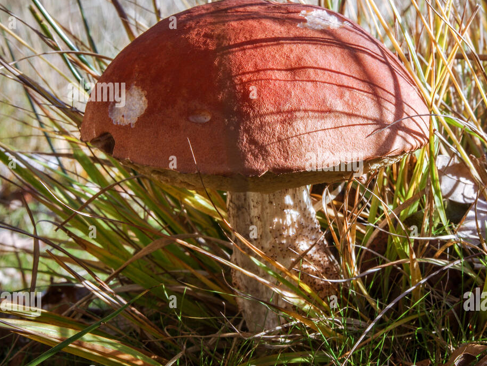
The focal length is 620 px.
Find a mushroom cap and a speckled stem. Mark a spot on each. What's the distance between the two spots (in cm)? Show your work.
Mushroom cap: at (255, 99), depth ≈ 23.0 cm
Speckled stem: at (282, 244), depth ≈ 30.0 cm
Offset across the image ≈ 6.0 cm
Depth offset = 30.0 - 23.0 = 7.0 cm
Total distance = √(offset across the image² + depth offset²) = √(6.0² + 7.0²) = 9.2 cm
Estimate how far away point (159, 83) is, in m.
0.237
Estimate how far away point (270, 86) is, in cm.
23.3
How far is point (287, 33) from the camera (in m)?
0.248
